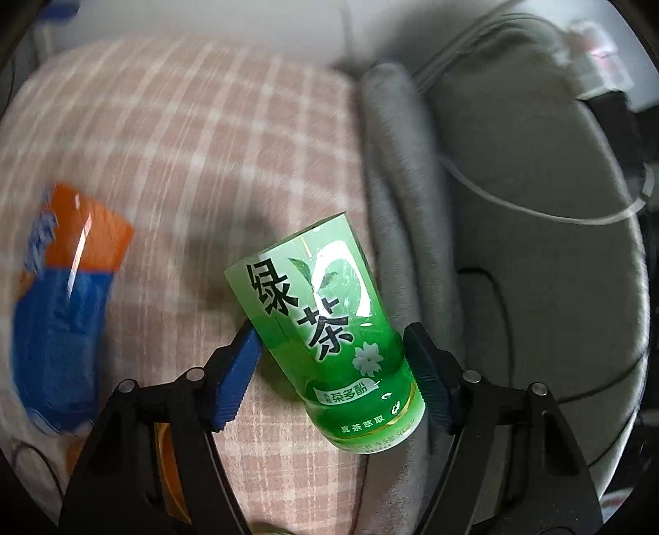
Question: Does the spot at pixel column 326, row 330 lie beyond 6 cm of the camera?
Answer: Yes.

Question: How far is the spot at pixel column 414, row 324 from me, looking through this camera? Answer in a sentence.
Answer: Seen from the camera, the spot at pixel column 414, row 324 lies at a depth of 10.9 cm.

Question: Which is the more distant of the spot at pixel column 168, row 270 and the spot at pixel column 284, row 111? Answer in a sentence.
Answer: Of the spot at pixel column 168, row 270 and the spot at pixel column 284, row 111, the more remote from the camera is the spot at pixel column 284, row 111.

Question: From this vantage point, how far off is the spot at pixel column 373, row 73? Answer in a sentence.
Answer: Measured from the camera, the spot at pixel column 373, row 73 is 16.4 cm away.

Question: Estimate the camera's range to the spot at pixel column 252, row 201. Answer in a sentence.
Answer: In this image, the depth of the spot at pixel column 252, row 201 is roughly 14.3 cm.

